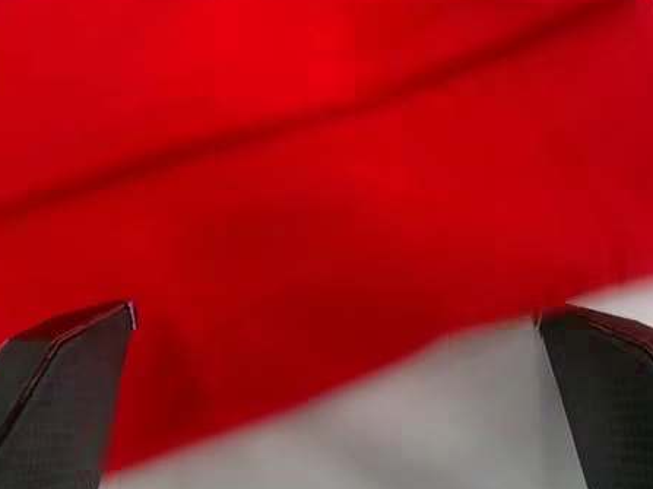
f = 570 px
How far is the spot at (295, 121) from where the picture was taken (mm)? Around 108 mm.
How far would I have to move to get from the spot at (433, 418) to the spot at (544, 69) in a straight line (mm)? Around 67 mm.
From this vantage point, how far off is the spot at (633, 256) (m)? It's about 0.098 m away.
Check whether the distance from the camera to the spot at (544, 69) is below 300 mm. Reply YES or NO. YES
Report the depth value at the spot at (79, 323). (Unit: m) Roughly 0.081 m.
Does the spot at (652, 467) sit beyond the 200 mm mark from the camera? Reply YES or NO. NO
